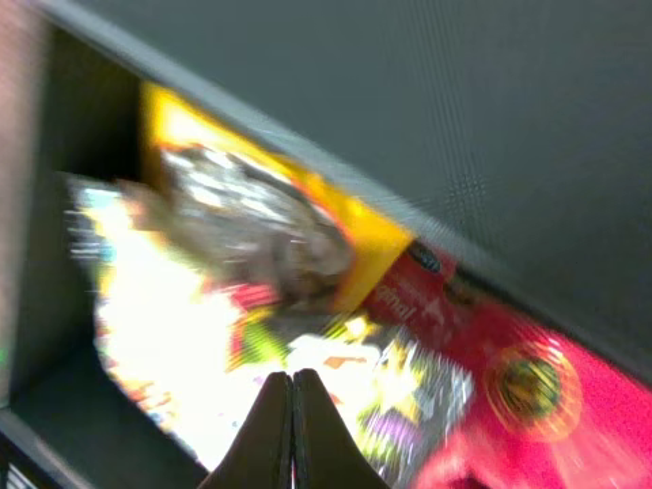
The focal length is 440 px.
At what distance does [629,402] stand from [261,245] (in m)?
0.120

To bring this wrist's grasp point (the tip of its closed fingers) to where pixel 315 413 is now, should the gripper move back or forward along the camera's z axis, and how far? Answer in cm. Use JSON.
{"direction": "back", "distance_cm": 2.2}

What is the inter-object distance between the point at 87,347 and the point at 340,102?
20.4cm

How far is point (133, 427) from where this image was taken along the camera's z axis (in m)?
0.209

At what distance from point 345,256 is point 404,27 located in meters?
0.080

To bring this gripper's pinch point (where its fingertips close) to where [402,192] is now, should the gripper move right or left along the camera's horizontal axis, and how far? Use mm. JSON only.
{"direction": "right", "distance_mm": 24}

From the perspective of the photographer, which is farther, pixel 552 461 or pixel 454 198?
pixel 552 461

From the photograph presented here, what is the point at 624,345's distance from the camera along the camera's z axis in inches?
3.27

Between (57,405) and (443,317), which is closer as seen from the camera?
(443,317)

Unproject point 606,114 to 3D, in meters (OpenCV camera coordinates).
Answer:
(0.051, -0.024, 0.084)

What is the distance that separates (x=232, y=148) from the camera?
0.149 m

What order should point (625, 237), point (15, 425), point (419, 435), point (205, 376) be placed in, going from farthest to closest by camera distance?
1. point (15, 425)
2. point (205, 376)
3. point (419, 435)
4. point (625, 237)

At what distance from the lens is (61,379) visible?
0.208 metres

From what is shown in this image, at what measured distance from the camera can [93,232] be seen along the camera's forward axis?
0.156 m

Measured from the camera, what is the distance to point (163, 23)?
3.71 inches

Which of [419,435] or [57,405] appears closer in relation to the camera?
[419,435]

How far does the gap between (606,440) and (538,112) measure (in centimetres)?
10.3

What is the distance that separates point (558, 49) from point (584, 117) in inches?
0.53

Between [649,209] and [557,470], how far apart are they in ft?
0.316

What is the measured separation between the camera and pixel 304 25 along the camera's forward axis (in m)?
0.091

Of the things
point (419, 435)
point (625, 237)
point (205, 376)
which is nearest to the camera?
point (625, 237)

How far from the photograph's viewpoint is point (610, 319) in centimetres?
8.3

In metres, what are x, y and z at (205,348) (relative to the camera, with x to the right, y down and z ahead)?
(-0.042, 0.037, 0.152)

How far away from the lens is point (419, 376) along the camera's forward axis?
0.132 meters

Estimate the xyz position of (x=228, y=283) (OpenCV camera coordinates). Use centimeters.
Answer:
(-3.3, 1.3, 14.6)

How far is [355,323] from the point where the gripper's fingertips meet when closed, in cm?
4.7

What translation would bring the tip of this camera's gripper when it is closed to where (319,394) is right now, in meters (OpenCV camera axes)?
(0.008, -0.007, -0.015)
